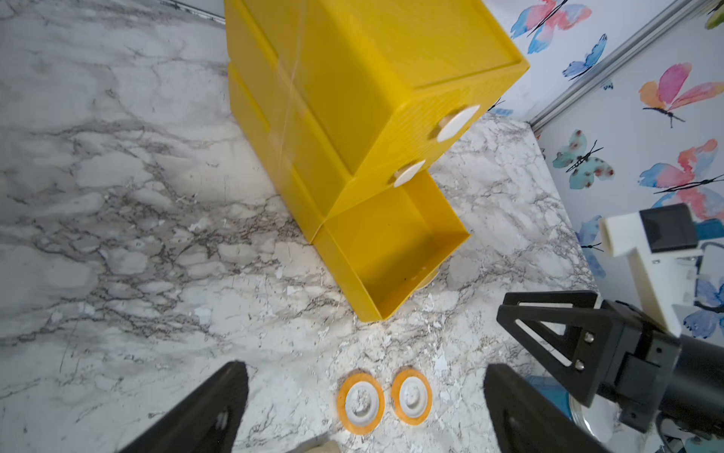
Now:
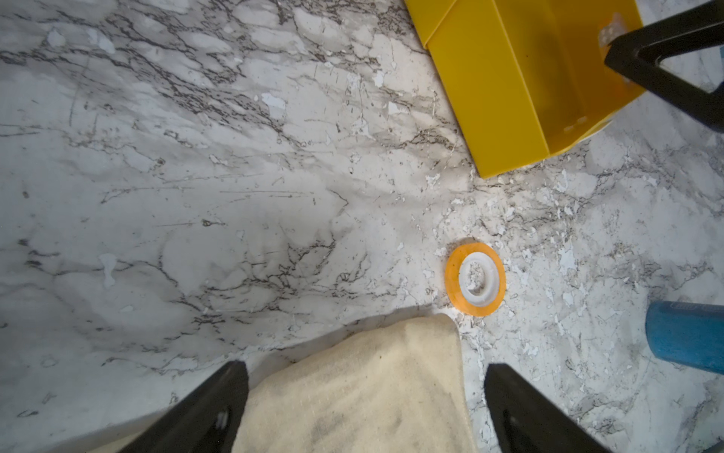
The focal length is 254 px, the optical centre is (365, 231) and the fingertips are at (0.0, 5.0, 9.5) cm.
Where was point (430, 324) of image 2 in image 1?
out of view
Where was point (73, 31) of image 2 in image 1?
[68, 307]
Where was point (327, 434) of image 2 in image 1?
out of view
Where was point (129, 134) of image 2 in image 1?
[100, 366]
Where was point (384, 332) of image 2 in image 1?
out of view
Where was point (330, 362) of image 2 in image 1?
out of view
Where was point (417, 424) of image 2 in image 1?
out of view
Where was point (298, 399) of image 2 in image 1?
out of view
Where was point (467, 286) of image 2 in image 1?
[356, 409]
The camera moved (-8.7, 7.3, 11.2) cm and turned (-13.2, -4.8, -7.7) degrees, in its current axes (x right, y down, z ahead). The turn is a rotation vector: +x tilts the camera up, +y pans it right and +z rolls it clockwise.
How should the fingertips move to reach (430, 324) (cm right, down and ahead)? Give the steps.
Match in image 1: out of view, so can't triangulate
Estimated depth ~ 17.3 cm
Right of the camera ~ 4.4 cm
Down from the camera ~ 6.0 cm
Offset = (right, down, depth) - fingertips = (4.4, 6.0, 17.3) - (0.0, 5.0, 9.5) = (4.4, 1.0, 7.8) cm
Between the fingers? no
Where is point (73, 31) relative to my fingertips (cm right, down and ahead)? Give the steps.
Match in image 1: (68, 307)
Lens distortion: small, but non-square pixels can throw off triangulation
Estimated depth ~ 13.5 cm
Right of the camera ~ -15.5 cm
Down from the camera ~ -10.0 cm
Offset = (right, down, depth) - fingertips = (-15.5, -10.0, 13.5) - (0.0, 5.0, 9.5) = (-15.5, -15.0, 4.0) cm
Between the fingers? no
